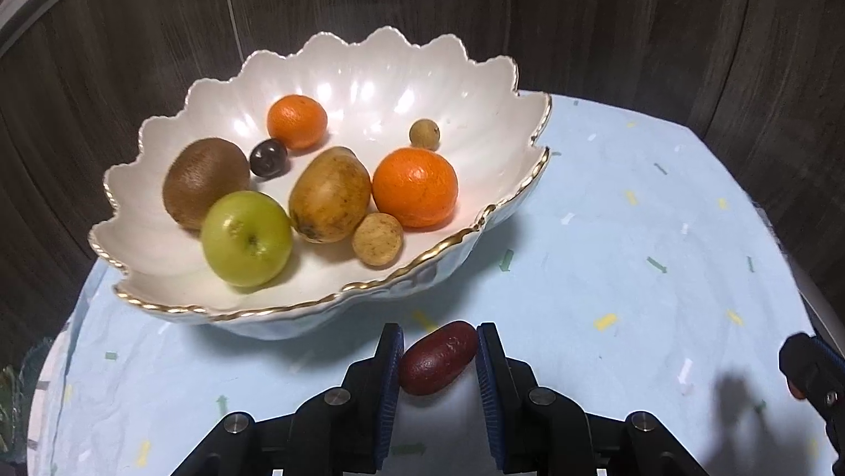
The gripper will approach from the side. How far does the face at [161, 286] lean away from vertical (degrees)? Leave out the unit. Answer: 24
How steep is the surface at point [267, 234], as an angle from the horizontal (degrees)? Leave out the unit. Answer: 57
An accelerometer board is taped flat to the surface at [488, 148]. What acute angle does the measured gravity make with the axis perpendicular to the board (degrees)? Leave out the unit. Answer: 51
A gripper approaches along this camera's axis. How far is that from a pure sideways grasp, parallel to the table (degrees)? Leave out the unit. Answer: 49
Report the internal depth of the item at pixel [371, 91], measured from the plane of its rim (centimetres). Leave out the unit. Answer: 6.4
